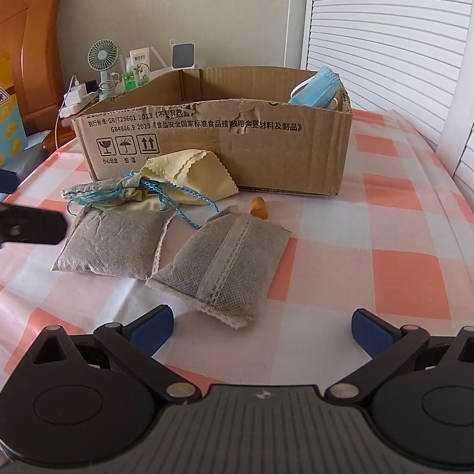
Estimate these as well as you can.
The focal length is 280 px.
Q: How much jaw opening does the grey pouch at (x=224, y=268) require? [centimetres]
A: 6 cm
Q: Which is the more distant of the grey pouch at (x=224, y=268) and the yellow cloth at (x=197, y=169)?
A: The yellow cloth
Q: In this picture, how far from the camera is the box at (x=271, y=144)? [centimetres]
A: 20 cm
